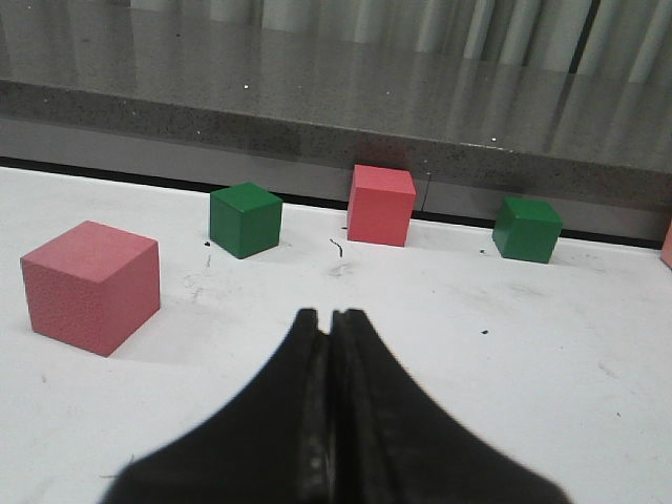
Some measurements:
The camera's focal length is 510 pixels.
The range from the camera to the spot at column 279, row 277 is 0.447 metres.
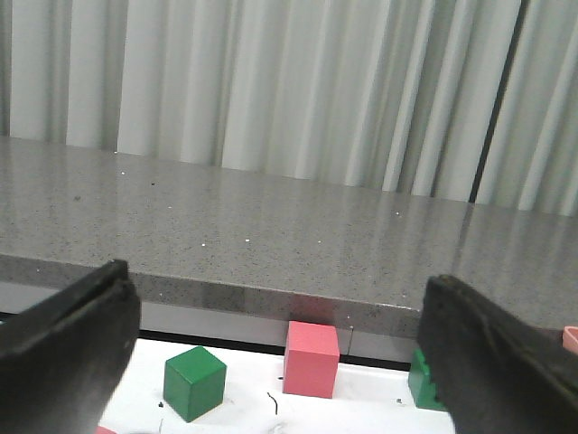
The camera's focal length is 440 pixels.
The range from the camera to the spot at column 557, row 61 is 1.100 metres.
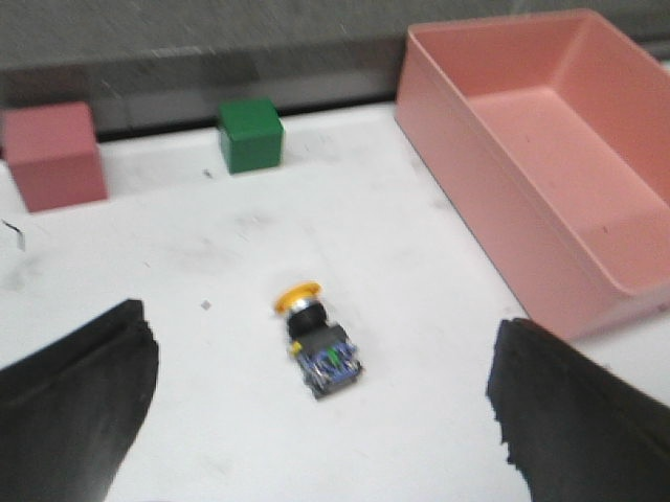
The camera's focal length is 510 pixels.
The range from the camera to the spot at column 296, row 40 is 0.460 metres.
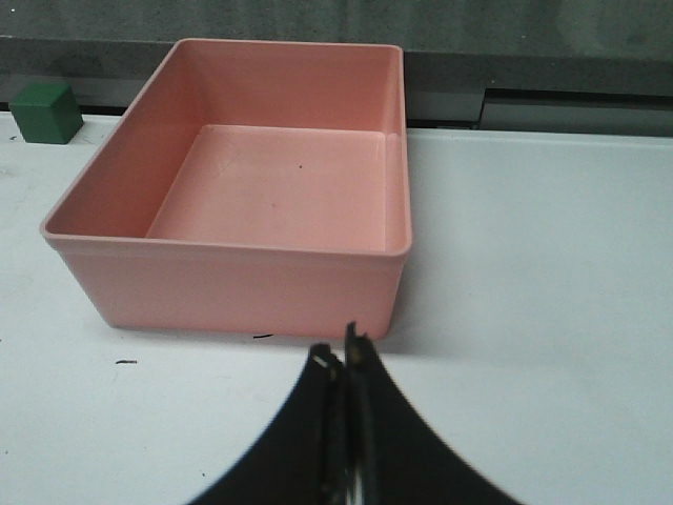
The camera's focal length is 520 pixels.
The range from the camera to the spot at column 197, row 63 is 0.569 metres.
